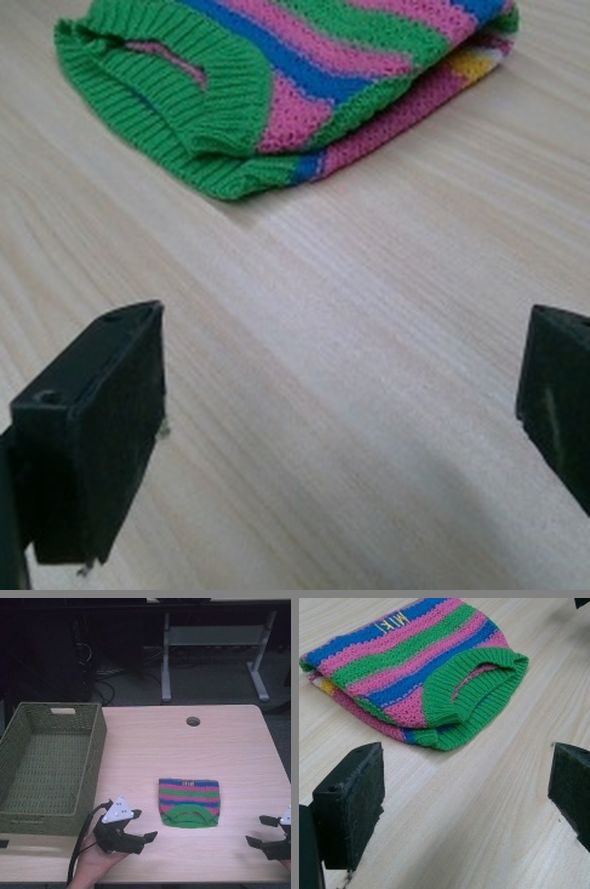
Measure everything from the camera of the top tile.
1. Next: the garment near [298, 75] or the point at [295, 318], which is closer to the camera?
From the camera's viewpoint, the closer of the garment near [298, 75] and the point at [295, 318] is the point at [295, 318].
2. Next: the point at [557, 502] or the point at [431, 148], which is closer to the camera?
From the camera's viewpoint, the closer of the point at [557, 502] and the point at [431, 148] is the point at [557, 502].
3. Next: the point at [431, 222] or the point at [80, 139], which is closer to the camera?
From the camera's viewpoint, the closer of the point at [431, 222] and the point at [80, 139] is the point at [431, 222].
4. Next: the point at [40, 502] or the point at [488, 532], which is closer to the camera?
From the camera's viewpoint, the closer of the point at [40, 502] and the point at [488, 532] is the point at [40, 502].
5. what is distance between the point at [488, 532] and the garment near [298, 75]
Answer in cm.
A string stretched from the point at [488, 532] to the garment near [298, 75] would measure 15.5 cm.
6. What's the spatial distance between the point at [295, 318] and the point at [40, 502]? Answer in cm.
Between the point at [295, 318] and the point at [40, 502], the distance is 9.4 cm.
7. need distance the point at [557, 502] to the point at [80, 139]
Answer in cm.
The estimated distance from the point at [80, 139] to the point at [557, 502] is 19.7 cm.
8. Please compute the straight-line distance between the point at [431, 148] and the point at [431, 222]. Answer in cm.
The distance of the point at [431, 148] from the point at [431, 222] is about 3.4 cm.
